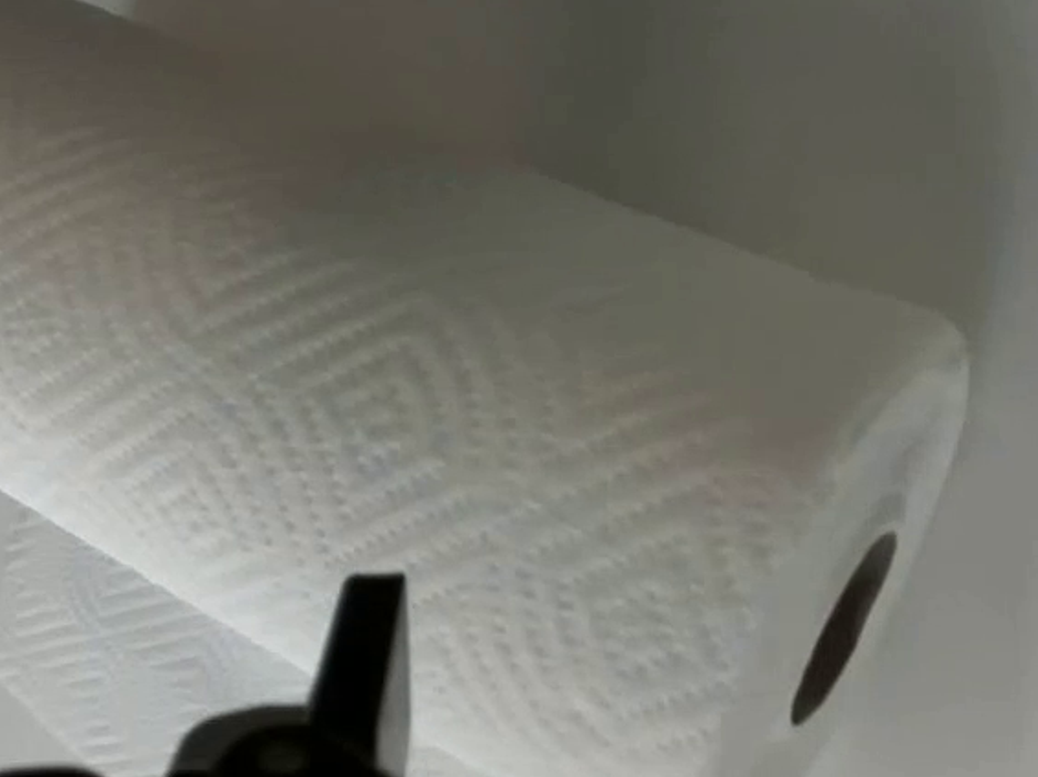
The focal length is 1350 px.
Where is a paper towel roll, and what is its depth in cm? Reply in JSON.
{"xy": [316, 354], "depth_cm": 25.5}
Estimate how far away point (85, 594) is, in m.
0.483
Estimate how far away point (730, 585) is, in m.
0.220
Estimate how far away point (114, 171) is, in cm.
28.6
